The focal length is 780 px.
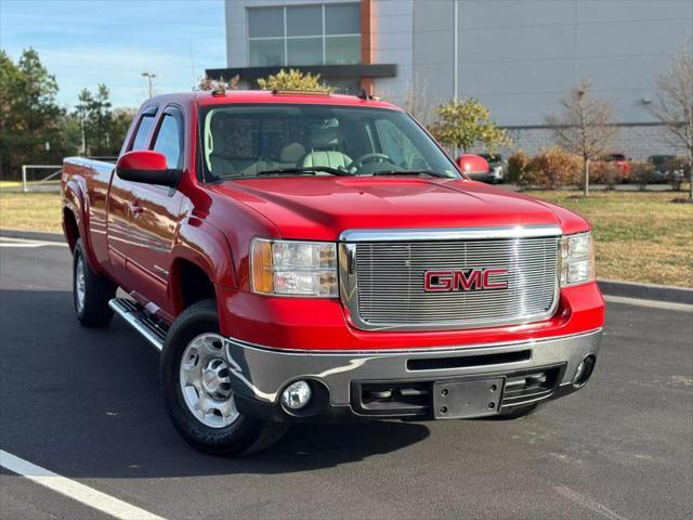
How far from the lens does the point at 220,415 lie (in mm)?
4148

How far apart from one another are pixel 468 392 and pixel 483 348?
0.22 metres

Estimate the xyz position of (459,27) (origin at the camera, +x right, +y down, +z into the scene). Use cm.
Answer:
(603, -1238, 4159)

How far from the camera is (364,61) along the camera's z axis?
4119cm

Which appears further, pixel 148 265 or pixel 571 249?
pixel 148 265

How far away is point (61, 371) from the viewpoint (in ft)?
19.6

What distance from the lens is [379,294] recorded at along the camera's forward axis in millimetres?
3596

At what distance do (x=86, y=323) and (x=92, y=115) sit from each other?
59641 millimetres

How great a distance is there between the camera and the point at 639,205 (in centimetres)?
2027

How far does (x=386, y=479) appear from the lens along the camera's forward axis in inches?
155

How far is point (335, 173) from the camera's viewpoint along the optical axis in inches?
191

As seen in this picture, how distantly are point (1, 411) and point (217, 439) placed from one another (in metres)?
1.78

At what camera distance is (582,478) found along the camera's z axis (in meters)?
3.99

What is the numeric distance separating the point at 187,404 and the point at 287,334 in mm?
1059

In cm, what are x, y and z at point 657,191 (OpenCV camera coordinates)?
(1070, -236, 2683)

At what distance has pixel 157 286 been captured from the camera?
4.98 metres

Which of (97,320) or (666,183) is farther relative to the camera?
(666,183)

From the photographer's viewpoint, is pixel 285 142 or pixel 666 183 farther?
pixel 666 183

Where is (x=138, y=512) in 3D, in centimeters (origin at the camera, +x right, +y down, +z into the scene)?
(-95, 115, 354)

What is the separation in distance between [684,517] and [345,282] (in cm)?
189

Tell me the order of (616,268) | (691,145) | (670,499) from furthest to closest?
1. (691,145)
2. (616,268)
3. (670,499)

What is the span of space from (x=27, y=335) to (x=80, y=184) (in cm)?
146

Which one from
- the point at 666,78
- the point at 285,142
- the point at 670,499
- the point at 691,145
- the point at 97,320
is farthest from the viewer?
the point at 666,78
